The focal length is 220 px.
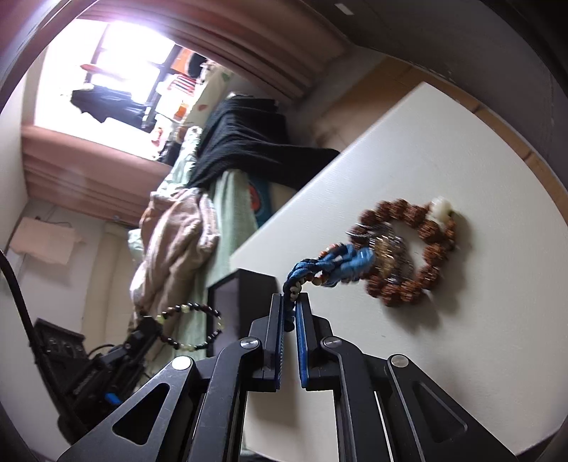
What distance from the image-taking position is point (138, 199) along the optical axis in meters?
1.75

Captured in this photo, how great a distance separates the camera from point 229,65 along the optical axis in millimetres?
968

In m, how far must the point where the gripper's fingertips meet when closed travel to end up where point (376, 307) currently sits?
0.09

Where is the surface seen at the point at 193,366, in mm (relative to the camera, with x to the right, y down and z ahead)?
(-32, 42, 62)

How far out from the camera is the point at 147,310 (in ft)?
2.38

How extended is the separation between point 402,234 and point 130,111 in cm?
230.5

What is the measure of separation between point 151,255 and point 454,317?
72.2cm

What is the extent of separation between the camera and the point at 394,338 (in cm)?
14.8

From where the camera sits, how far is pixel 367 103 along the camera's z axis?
2.692 ft

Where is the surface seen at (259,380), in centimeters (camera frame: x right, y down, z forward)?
(-0.9, 4.6, 6.3)

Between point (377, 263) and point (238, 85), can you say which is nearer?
point (377, 263)

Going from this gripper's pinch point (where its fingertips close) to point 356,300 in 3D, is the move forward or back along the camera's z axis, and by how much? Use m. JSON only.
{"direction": "forward", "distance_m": 0.059}

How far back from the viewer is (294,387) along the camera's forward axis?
0.683 ft

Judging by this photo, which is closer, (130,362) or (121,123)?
(130,362)

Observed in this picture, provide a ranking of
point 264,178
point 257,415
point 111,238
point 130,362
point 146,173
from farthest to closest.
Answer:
point 111,238 → point 146,173 → point 264,178 → point 257,415 → point 130,362

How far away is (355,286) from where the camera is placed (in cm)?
19.3

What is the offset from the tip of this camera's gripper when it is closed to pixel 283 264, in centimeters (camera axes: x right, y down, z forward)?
(-0.6, -1.0, 15.5)

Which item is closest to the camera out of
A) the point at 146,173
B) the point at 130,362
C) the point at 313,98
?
the point at 130,362

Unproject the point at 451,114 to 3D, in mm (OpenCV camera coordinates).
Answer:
(156, -123, 136)

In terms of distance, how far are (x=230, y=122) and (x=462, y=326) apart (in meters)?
0.99

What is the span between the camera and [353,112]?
887 millimetres

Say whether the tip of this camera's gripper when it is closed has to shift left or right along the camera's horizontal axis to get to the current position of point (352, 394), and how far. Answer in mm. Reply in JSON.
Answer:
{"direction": "right", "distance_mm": 17}

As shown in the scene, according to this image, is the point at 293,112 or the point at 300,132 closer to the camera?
the point at 300,132

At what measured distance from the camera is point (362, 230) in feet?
0.60

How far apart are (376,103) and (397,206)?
91.9 cm

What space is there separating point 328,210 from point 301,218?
0.04m

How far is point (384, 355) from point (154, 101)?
1966 mm
